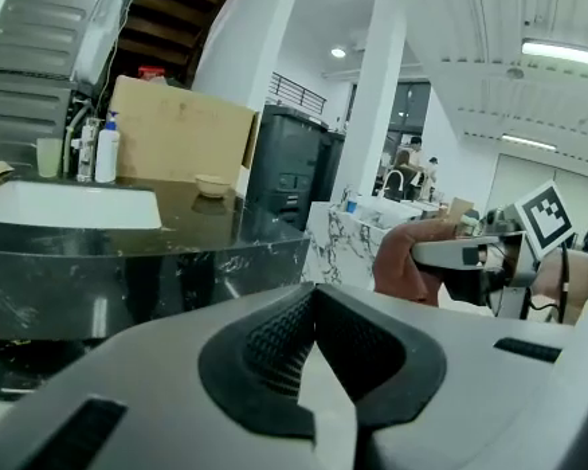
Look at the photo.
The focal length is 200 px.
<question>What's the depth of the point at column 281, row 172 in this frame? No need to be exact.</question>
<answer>1.3m</answer>
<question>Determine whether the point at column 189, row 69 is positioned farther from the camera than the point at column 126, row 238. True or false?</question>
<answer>true</answer>
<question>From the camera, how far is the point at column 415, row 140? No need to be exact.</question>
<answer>3.0m</answer>
